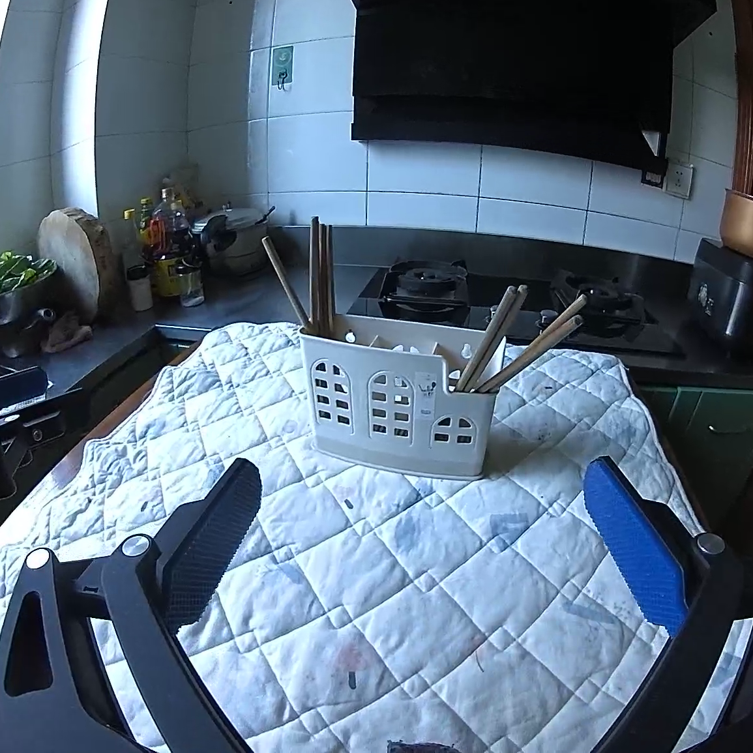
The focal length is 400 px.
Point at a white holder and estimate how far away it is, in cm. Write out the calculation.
Location: (386, 410)
Edge pixels: (309, 385), (493, 408)
Apparent size = sqrt((493 - 309)**2 + (408 - 385)**2) = 185 px
Physical size ~ 18.3 cm
Distance from the camera = focal length * physical size / apparent size = 400 * 18.3 / 185 = 39.6 cm
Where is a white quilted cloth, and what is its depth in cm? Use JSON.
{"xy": [379, 607], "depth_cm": 26.7}
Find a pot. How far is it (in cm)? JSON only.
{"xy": [752, 227], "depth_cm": 65.4}
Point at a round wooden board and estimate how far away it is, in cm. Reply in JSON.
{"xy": [96, 295], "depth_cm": 69.4}
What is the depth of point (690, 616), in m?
0.046
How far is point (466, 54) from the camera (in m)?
0.831
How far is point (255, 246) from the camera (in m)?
1.061
